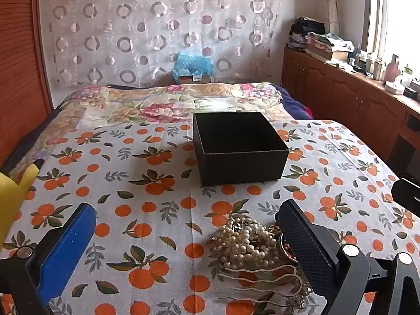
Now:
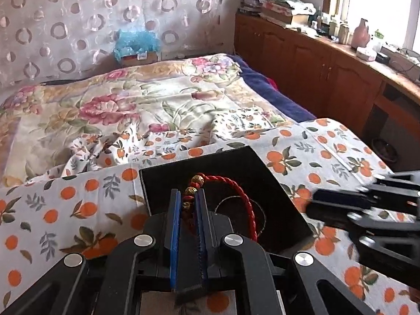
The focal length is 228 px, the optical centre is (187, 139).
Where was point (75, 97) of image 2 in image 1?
[136, 101]
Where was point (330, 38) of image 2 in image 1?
[366, 74]
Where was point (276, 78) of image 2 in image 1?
[313, 108]
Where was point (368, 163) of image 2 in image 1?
[358, 149]
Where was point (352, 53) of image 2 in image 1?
[382, 87]
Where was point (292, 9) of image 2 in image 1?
[332, 46]
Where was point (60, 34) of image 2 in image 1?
[125, 48]
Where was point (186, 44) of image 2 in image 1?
[238, 72]
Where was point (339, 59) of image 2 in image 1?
[370, 92]
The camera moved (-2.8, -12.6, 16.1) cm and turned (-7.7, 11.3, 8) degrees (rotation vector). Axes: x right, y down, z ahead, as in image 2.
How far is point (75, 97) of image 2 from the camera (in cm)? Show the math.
In image 1: (136, 101)
Lens distortion: too large to triangulate
Depth by eye ~ 105.7 cm
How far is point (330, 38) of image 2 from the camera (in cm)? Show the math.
In image 1: (366, 74)
Lens distortion: too large to triangulate
Depth by eye ~ 131.7 cm
